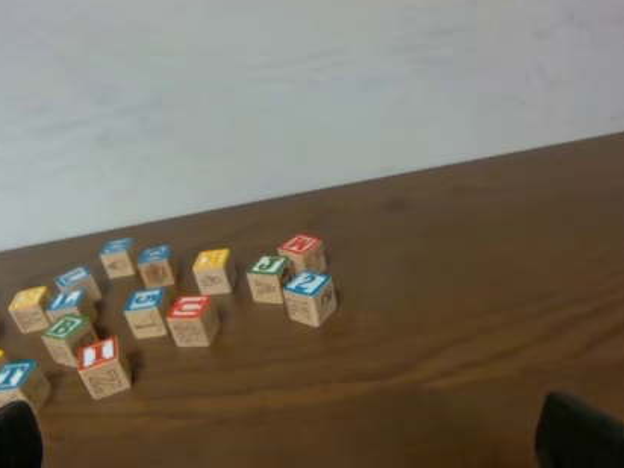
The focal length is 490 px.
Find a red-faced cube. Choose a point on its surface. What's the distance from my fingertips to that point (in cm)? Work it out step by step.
Where the fingertips would meet: pixel (277, 446), depth ~ 9.5 cm
Red-faced cube: pixel (194, 320), depth ~ 37.9 cm
Ahead = object depth - fingertip depth = 37.9 - 9.5 = 28.4 cm
Right of the fingertips ~ -6.4 cm
Down from the fingertips ~ 0.7 cm
Distance = sqrt(ahead**2 + right**2 + down**2) = sqrt(28.4**2 + (-6.4)**2 + 0.7**2) = 29.1 cm
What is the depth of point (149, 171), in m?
0.60
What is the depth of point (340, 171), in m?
0.61
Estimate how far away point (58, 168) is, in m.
0.60
